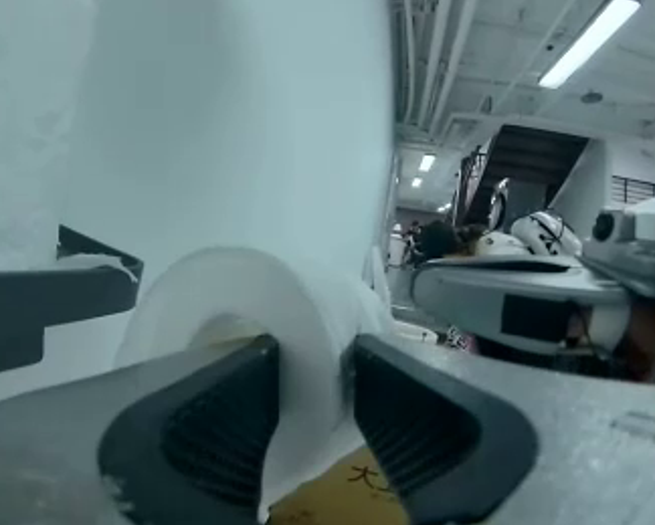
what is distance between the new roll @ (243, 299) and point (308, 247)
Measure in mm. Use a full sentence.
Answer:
As the crow flies, the new roll @ (243, 299) to point (308, 247) is 614mm.
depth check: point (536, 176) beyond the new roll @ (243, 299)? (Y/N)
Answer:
Y
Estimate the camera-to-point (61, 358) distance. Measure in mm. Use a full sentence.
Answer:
The z-distance from the camera to point (61, 358) is 182mm.
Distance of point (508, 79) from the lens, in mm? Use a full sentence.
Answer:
From the viewpoint of this photo, point (508, 79) is 2234mm away.
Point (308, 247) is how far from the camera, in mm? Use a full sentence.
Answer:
The z-distance from the camera to point (308, 247) is 724mm.
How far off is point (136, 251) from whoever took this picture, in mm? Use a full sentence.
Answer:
Point (136, 251) appears at a camera distance of 228mm.
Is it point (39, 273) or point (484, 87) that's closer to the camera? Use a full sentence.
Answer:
For point (39, 273) versus point (484, 87), closer to the camera is point (39, 273).
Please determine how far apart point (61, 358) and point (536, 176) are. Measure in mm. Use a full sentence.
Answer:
Between point (61, 358) and point (536, 176), the distance is 4171mm.
